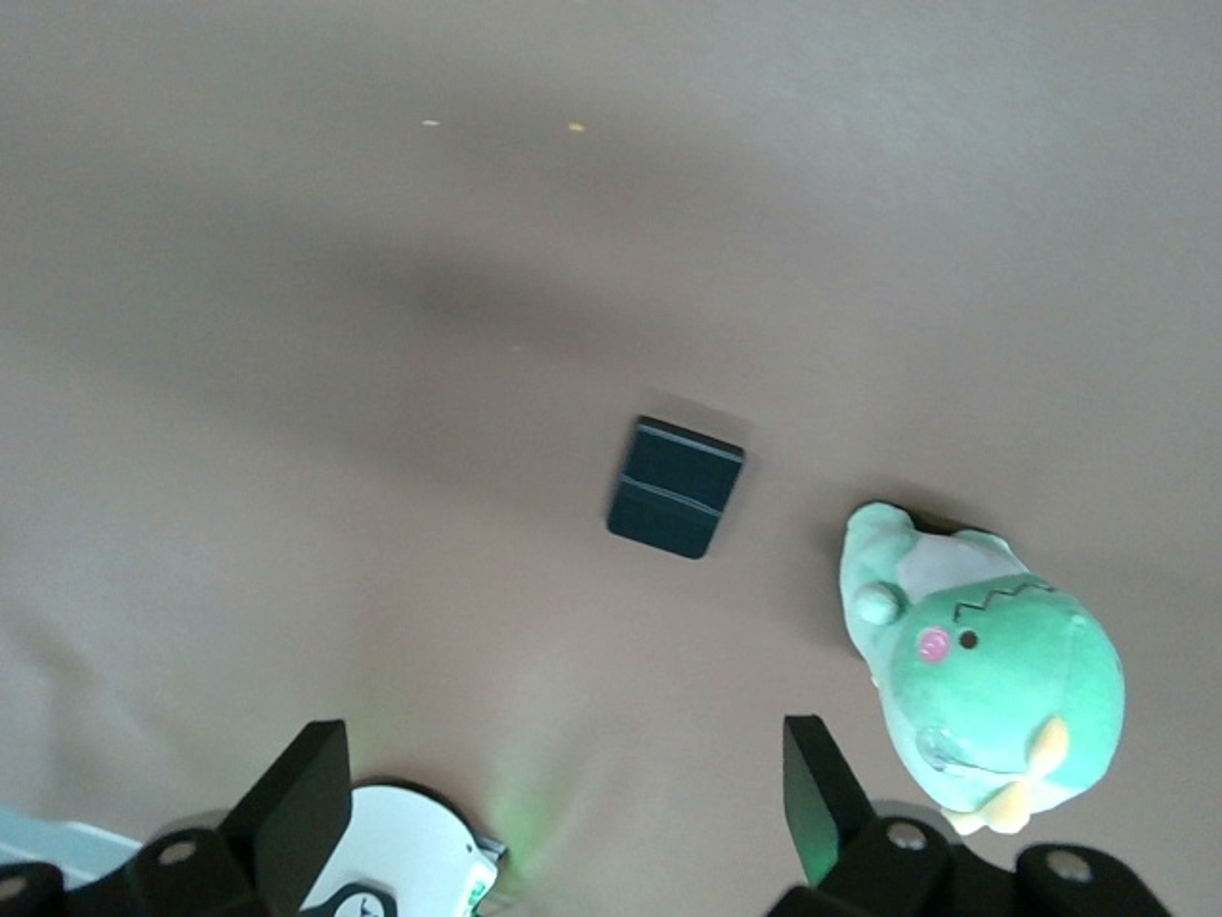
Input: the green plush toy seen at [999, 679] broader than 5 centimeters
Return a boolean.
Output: true
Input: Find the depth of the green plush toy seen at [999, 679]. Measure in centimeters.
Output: Measured from the camera, the green plush toy seen at [999, 679] is 32.4 centimeters away.
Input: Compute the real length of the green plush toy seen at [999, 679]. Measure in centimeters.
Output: The longest visible dimension of the green plush toy seen at [999, 679] is 18.5 centimeters.
